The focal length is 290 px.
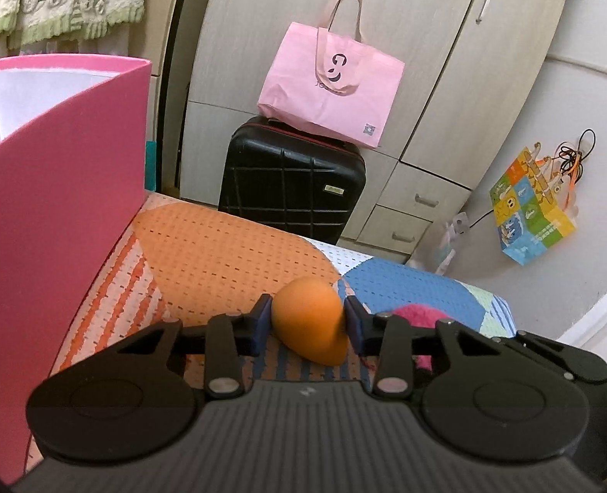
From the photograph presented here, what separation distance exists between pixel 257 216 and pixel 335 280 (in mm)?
576

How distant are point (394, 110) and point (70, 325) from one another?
0.892 metres

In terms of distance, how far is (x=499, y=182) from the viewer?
2.304 ft

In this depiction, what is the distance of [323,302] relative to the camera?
0.135m

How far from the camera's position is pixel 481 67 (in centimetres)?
62.9

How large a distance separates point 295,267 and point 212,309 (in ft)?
0.230

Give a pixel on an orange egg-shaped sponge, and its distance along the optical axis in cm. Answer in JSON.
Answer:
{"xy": [309, 325], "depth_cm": 13.1}

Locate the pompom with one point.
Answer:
[415,311]

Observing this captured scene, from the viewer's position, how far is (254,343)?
10.4cm

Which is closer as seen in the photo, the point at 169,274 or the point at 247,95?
the point at 169,274

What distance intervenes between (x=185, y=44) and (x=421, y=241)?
1149mm

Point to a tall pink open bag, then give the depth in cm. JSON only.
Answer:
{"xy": [72, 182], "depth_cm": 9.8}

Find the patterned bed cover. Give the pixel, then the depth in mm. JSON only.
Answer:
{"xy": [211, 252], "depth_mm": 192}

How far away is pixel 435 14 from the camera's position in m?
0.540

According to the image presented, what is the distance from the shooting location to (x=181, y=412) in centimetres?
5.1

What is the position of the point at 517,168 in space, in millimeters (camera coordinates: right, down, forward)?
(608, -214, 626)

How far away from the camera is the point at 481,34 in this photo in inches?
21.80

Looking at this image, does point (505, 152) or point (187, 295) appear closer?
point (187, 295)

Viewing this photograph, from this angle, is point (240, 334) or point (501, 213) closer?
point (240, 334)

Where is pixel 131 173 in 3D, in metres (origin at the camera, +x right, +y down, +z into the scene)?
(-0.114, -0.047, 0.161)

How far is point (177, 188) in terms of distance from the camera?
40.22 inches
